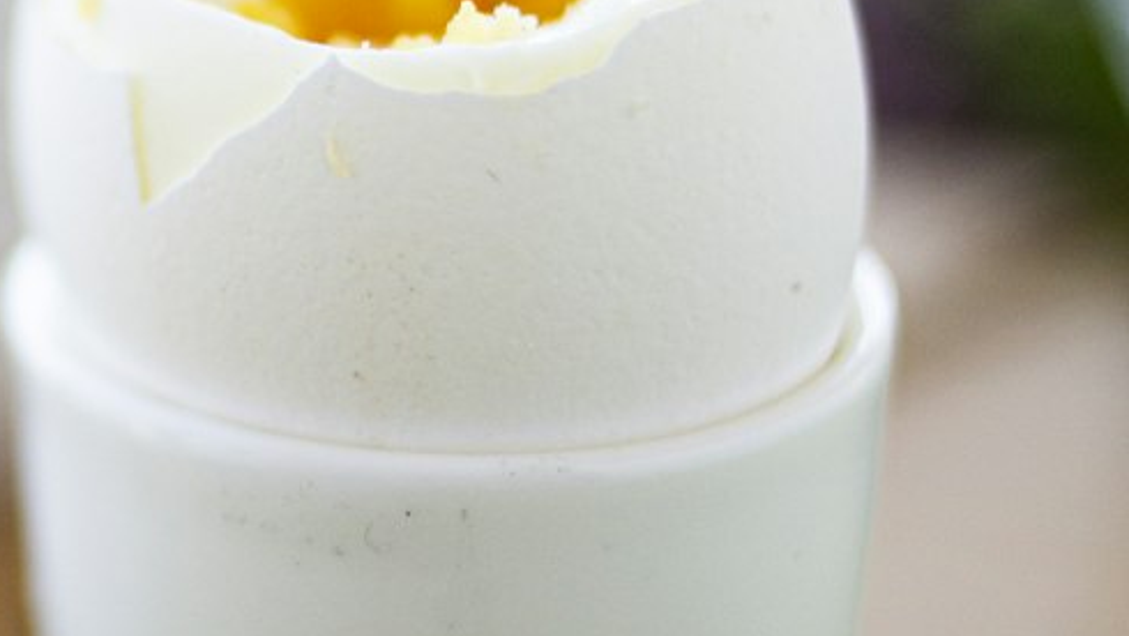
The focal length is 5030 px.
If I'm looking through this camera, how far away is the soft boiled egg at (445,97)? approx. 24.7 cm
